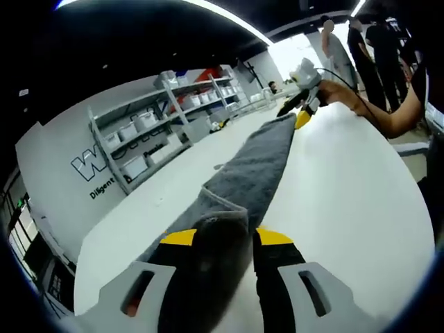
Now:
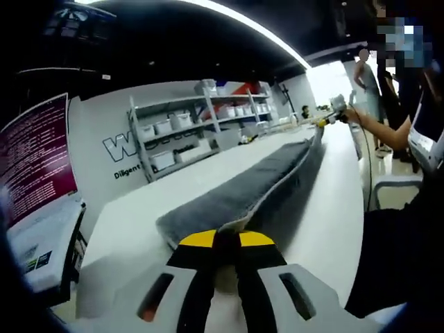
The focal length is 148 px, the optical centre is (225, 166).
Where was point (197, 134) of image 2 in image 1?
[165, 130]
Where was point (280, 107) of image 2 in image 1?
[246, 86]
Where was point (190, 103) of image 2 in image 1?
[152, 100]
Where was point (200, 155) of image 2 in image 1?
[171, 152]
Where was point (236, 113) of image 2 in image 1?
[201, 101]
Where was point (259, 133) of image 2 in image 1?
[230, 116]
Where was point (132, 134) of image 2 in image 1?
[98, 147]
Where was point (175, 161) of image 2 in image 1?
[148, 165]
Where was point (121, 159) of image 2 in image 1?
[93, 176]
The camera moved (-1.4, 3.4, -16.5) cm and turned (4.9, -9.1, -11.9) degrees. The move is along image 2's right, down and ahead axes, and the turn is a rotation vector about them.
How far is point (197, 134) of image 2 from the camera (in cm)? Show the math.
Match in image 1: (165, 130)
Lens distortion: small
Corrected for the turn = (165, 130) rotated by (-4.9, 9.1, 11.9) degrees = (198, 136)
Shift in y = 136 - 134 = 2 px, too small to triangulate
Depth ~ 329.6 cm
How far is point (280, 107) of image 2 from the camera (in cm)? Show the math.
Match in image 1: (246, 86)
Lens distortion: too large to triangulate
Depth ~ 546.0 cm
